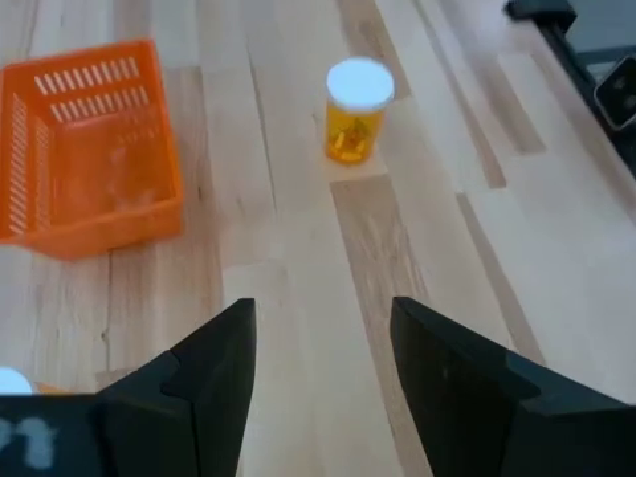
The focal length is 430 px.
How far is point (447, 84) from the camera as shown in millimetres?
382

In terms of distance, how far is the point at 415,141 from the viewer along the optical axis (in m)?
0.35

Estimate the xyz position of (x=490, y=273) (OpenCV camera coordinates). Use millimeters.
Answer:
(117, 24, 300)

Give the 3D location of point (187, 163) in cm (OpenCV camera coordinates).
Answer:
(-10.2, -5.8, 33.0)

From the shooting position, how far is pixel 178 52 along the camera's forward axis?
0.39 m

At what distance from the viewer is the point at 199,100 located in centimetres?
36.0

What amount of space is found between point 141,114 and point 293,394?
0.25 metres

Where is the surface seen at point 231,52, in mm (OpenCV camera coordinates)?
(-80, -171, 389)

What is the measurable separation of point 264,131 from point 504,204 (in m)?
0.19

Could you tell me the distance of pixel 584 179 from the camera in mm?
342

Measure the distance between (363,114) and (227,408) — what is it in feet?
0.79

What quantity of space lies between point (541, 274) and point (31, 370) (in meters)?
0.34

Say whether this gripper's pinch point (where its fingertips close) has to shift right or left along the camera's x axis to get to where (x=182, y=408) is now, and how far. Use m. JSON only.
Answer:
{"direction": "left", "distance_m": 0.021}

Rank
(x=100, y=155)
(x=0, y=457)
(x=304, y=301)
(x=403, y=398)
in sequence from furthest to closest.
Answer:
(x=100, y=155), (x=304, y=301), (x=403, y=398), (x=0, y=457)

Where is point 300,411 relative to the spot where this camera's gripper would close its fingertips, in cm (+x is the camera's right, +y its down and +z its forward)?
(-1.3, 8.2, 14.2)

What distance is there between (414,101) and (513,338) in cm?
20.6

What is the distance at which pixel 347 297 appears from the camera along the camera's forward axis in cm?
28.7

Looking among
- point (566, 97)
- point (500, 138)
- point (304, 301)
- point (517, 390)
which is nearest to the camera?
point (517, 390)

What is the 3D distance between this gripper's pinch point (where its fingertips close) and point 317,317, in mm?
172

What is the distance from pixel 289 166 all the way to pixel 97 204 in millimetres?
147

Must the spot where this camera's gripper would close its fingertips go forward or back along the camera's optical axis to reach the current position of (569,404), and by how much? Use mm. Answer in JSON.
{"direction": "back", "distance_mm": 51}

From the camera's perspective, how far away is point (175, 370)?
0.07 m

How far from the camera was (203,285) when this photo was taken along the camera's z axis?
28.4cm

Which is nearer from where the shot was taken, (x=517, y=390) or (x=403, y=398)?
(x=517, y=390)

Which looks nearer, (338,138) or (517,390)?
(517,390)

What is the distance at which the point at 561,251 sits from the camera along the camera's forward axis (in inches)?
12.27
